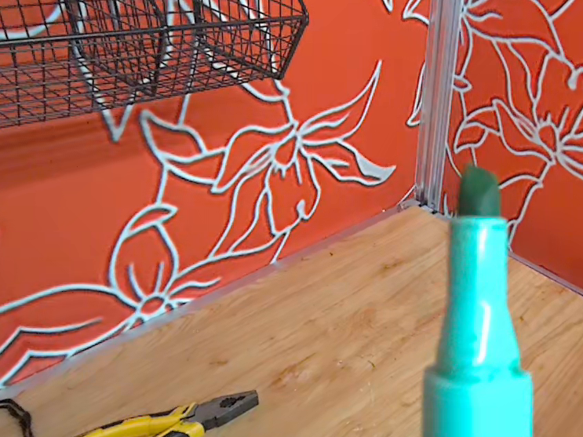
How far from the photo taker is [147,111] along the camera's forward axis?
0.595 metres

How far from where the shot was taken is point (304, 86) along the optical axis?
0.691m

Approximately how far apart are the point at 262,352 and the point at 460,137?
0.458 metres

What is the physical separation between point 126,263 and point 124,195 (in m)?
0.072

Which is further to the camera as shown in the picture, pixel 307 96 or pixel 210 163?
pixel 307 96

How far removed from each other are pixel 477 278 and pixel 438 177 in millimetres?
855

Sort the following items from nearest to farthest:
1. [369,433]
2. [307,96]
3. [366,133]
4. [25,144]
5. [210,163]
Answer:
[369,433]
[25,144]
[210,163]
[307,96]
[366,133]

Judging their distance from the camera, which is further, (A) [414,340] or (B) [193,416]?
(A) [414,340]

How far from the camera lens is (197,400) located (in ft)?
1.791

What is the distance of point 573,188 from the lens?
68.3 centimetres

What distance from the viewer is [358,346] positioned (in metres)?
0.589

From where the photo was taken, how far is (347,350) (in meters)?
0.584

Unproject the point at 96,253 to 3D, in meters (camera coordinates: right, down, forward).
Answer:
(-0.183, 0.035, 0.616)

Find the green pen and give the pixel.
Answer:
(477, 426)

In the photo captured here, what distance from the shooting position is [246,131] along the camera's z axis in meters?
0.669

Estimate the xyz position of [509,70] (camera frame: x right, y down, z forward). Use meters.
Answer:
(0.308, -0.201, 0.717)

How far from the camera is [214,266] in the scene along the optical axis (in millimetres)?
707

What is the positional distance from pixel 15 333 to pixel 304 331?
26.5cm
